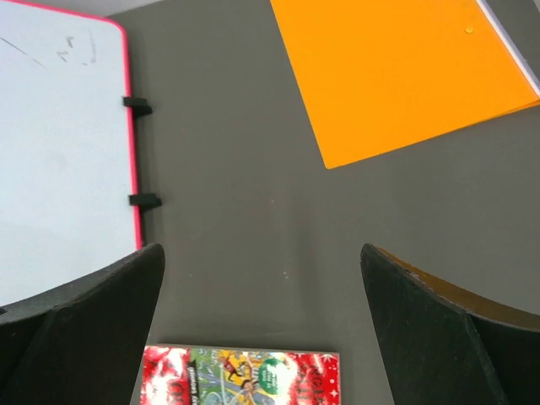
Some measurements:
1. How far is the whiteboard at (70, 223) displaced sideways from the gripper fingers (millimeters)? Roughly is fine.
211 millimetres left
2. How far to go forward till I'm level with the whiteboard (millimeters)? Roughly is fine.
132 millimetres
